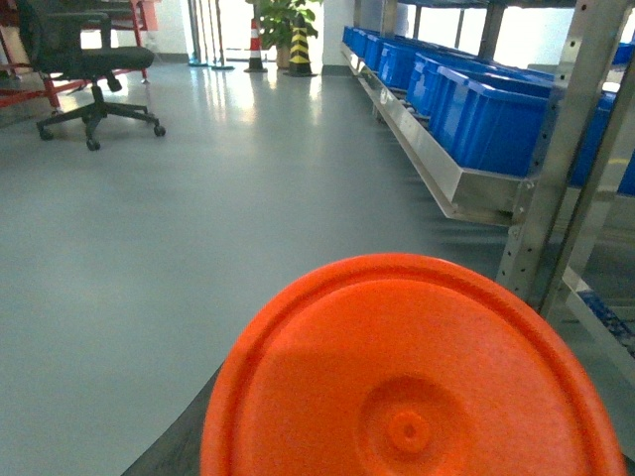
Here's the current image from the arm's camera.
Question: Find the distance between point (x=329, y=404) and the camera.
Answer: ~7.7 cm.

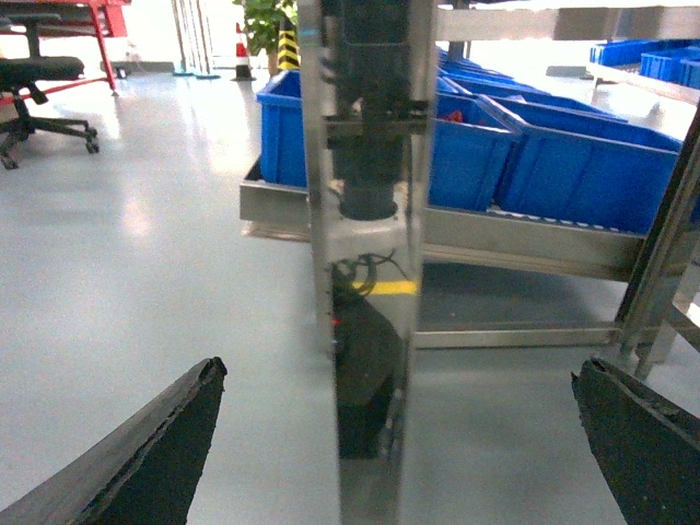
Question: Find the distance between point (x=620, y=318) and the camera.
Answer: ~91.2 cm.

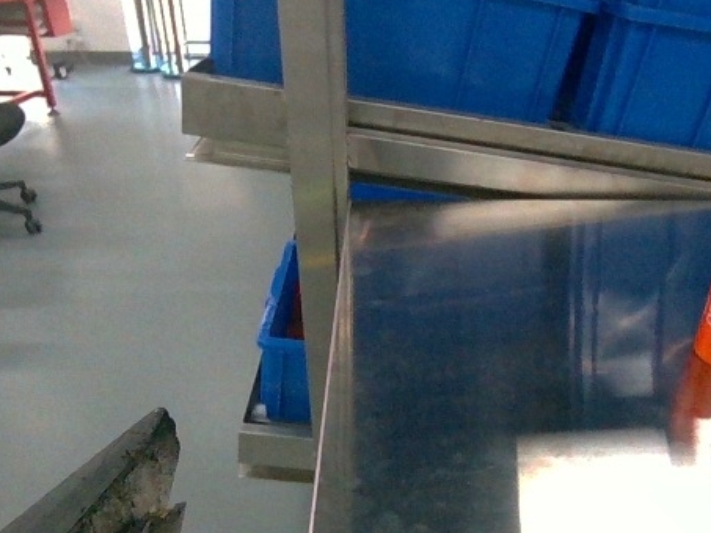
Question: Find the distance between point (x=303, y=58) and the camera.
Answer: ~66.3 cm.

